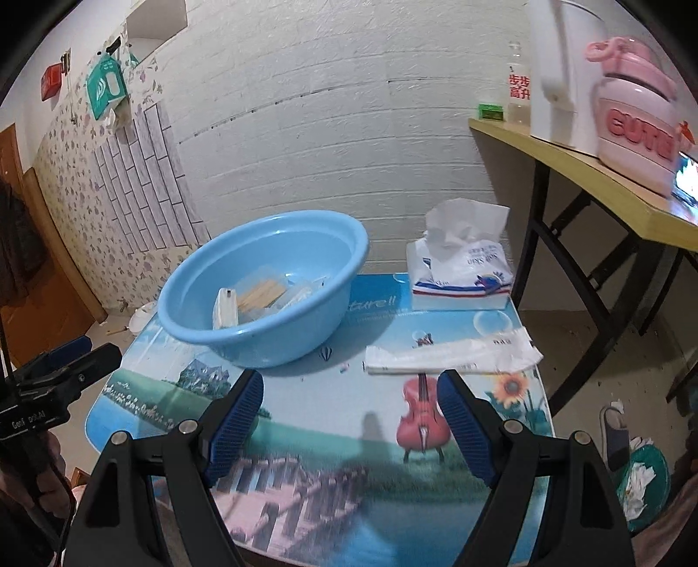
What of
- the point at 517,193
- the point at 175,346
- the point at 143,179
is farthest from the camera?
the point at 143,179

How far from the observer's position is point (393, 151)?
23.91 inches

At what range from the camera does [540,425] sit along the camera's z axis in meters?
0.174

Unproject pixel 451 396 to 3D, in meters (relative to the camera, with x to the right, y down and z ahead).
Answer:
(0.040, 0.038, 0.095)

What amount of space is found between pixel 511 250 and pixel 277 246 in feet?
2.303

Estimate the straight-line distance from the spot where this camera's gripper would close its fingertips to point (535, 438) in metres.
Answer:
0.090

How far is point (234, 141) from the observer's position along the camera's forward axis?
63.6cm

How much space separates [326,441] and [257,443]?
65 mm

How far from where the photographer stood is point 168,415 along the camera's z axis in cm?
23.6

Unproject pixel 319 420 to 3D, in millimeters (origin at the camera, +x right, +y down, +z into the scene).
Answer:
(-27, 109, 223)

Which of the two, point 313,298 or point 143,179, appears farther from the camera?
point 143,179

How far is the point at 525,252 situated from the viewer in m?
0.600

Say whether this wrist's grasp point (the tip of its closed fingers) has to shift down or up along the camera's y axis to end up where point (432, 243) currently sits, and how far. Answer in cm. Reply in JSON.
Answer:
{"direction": "up", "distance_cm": 9.9}

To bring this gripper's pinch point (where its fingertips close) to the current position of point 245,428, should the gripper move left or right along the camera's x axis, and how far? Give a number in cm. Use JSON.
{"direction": "left", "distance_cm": 4.0}

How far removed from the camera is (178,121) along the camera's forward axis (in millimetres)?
583

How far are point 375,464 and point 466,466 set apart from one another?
0.074m

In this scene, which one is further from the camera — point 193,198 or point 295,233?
point 193,198

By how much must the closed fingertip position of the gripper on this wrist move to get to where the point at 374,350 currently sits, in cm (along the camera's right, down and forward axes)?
(2.3, 1.3, 12.9)

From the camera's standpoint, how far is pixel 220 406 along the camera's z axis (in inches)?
3.15

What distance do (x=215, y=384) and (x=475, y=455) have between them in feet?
0.925

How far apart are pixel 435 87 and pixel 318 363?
25.72 inches

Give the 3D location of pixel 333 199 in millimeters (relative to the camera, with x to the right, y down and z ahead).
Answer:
(-47, -288, 729)

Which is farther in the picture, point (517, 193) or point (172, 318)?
point (517, 193)

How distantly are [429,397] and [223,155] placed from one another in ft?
2.726

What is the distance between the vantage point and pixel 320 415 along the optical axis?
228 millimetres

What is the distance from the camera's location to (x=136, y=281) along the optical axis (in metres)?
1.167

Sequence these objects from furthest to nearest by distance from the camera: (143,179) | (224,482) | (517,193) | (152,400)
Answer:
(143,179)
(517,193)
(152,400)
(224,482)
